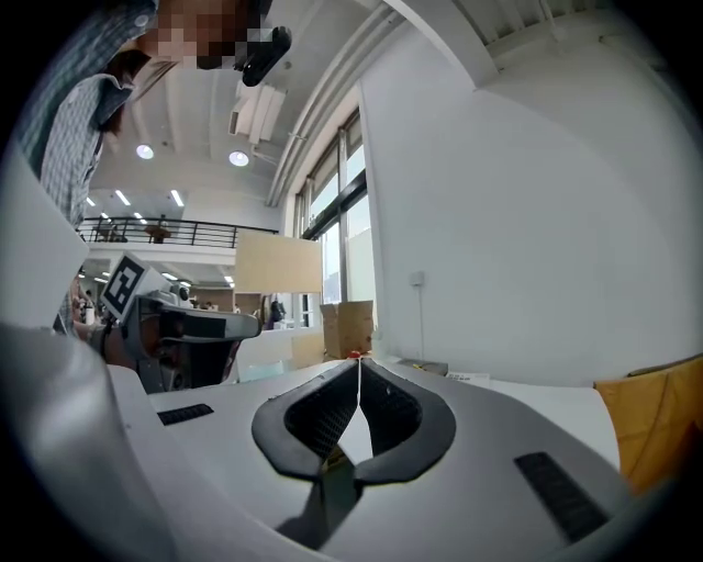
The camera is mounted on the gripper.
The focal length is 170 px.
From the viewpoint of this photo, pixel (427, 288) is 94.0cm away.
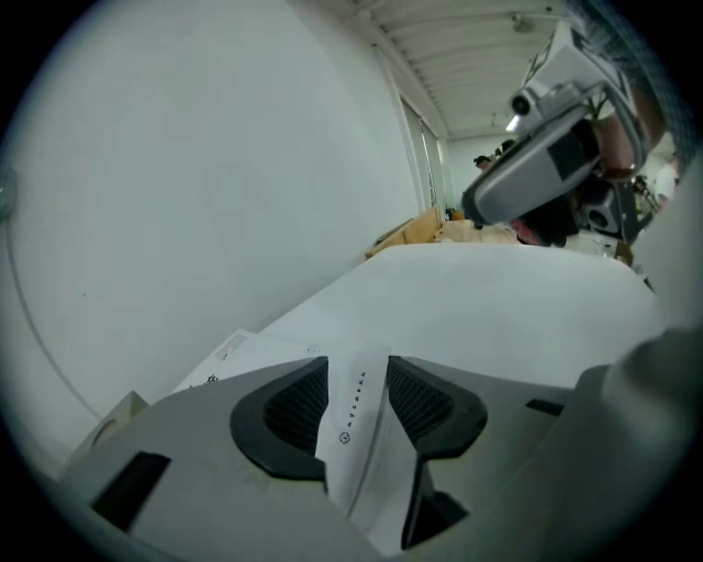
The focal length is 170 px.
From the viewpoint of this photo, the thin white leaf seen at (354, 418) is 11.3cm away.
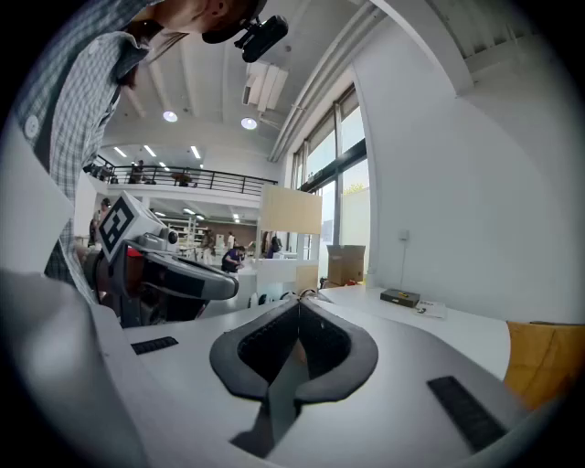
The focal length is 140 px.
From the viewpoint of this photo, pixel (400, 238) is 104.9cm away.
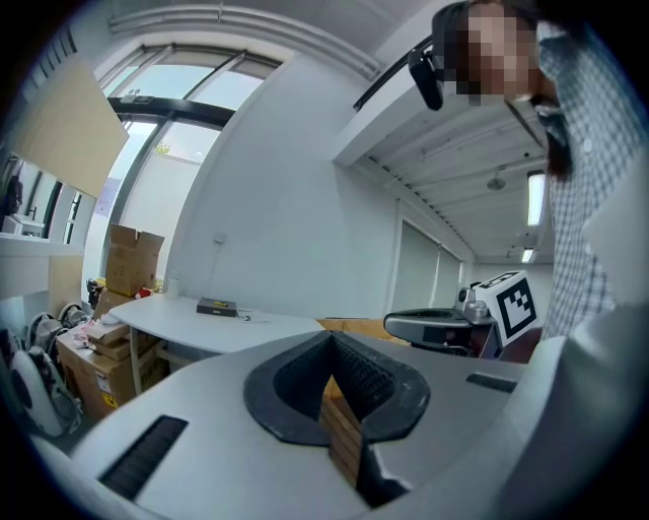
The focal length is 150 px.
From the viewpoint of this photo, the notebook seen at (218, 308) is 77.5cm away.
